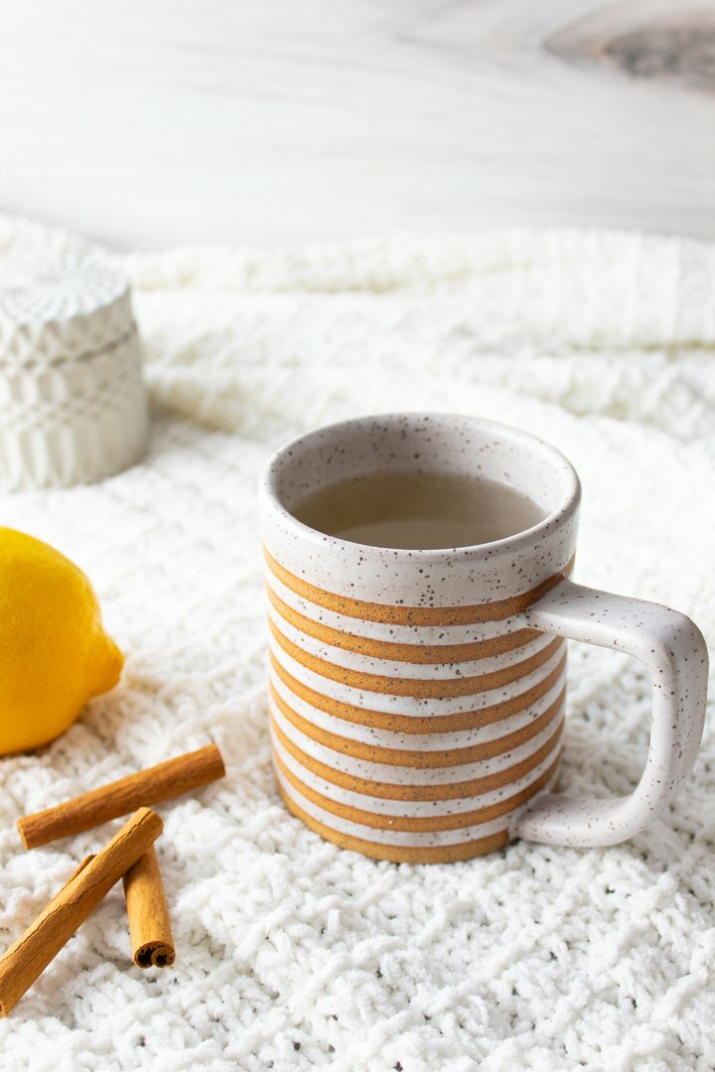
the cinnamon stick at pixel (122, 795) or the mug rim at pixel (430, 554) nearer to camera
mug rim
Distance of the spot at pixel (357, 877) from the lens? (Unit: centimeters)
49.2
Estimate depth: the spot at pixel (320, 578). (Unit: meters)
0.454
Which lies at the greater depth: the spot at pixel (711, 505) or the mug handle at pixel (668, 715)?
spot at pixel (711, 505)
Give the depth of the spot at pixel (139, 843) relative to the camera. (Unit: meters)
0.489
